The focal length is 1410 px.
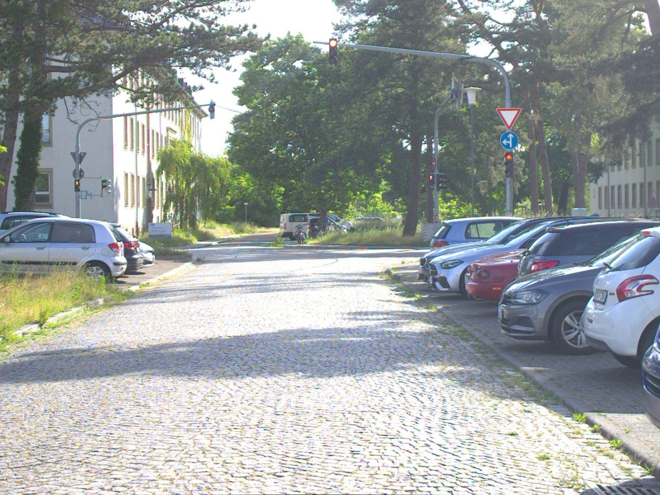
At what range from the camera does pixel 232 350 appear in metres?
15.7

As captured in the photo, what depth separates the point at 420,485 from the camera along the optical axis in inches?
325

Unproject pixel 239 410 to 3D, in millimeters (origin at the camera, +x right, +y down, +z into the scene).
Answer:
(-712, 1268, 11051)

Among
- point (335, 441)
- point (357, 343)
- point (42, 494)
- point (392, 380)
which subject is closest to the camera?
point (42, 494)

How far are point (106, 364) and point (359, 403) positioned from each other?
4243 millimetres

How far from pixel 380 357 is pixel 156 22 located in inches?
1549

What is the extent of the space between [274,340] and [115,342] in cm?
199

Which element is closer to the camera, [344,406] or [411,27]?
[344,406]

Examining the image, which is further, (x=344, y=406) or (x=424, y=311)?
(x=424, y=311)

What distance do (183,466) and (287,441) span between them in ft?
3.60

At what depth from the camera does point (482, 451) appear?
30.6 ft

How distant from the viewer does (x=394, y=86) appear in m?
75.1

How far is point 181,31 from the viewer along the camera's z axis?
178 ft

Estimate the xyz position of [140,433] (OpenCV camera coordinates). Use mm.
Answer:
(-1326, 1295, 9886)

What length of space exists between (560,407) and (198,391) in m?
3.10

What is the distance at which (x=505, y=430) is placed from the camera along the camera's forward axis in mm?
10459

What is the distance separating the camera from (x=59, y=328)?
779 inches

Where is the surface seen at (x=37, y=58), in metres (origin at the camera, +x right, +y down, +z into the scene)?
(-10.41, -6.68, 50.24)

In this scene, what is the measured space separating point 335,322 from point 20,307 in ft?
16.1

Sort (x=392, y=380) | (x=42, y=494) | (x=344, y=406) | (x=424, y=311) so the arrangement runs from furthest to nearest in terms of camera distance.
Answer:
(x=424, y=311)
(x=392, y=380)
(x=344, y=406)
(x=42, y=494)

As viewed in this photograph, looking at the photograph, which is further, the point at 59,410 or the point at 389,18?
the point at 389,18

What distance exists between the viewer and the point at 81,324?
68.8 ft

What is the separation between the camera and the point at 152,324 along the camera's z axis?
2005cm
